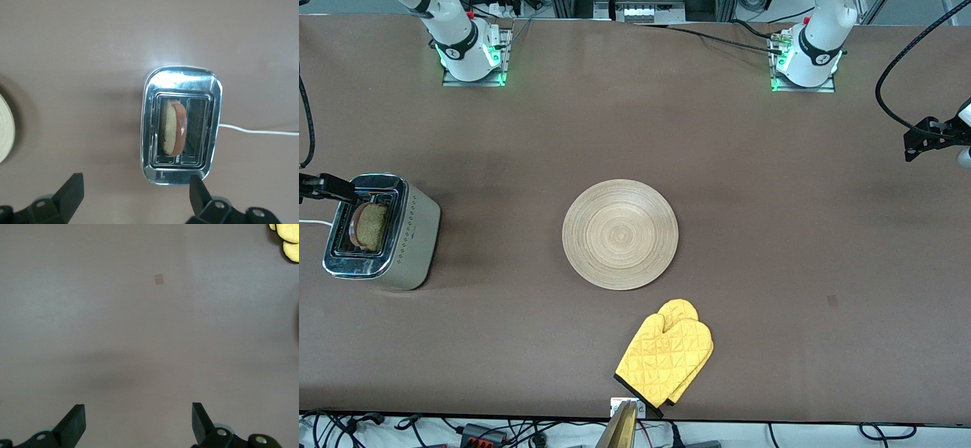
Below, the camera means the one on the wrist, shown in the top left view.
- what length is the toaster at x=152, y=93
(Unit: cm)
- 24.7 cm
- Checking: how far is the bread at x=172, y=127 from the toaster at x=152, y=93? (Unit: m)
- 0.073 m
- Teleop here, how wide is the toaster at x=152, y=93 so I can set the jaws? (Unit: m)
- 0.157 m
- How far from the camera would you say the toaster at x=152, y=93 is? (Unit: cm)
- 34.3 cm
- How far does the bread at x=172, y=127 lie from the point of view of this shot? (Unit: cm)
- 33.2 cm
